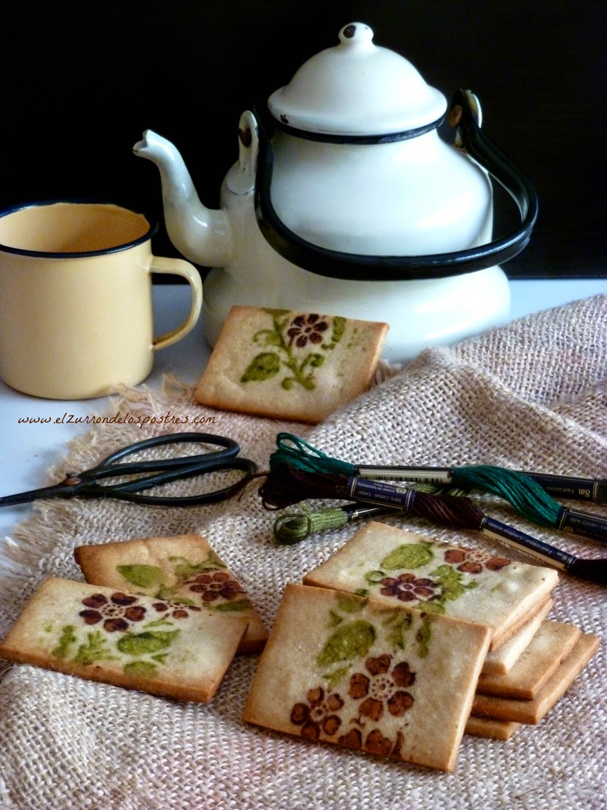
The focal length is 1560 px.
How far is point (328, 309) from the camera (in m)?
0.851
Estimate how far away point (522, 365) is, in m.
0.828
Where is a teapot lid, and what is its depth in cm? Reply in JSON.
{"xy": [357, 91], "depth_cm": 82.5}
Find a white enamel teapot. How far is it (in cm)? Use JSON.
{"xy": [354, 204], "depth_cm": 82.7}
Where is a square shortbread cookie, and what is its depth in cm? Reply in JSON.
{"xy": [437, 579], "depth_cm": 65.6}
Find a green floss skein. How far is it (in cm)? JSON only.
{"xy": [461, 479], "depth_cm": 73.9}
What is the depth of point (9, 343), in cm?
82.8
